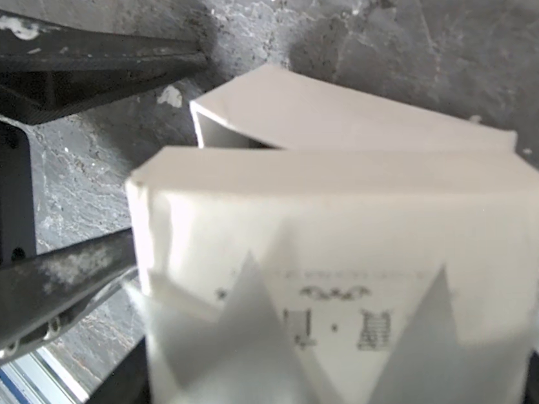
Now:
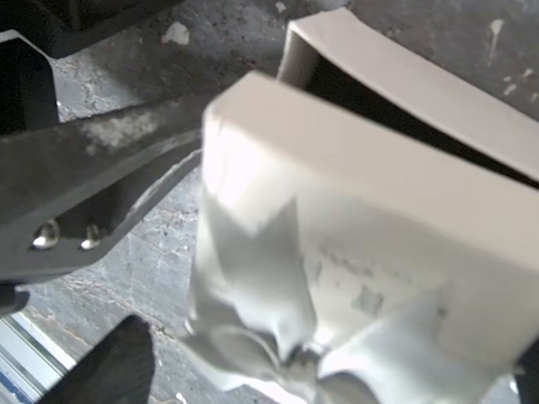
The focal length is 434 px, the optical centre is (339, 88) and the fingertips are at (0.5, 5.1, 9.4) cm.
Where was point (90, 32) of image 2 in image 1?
[66, 108]
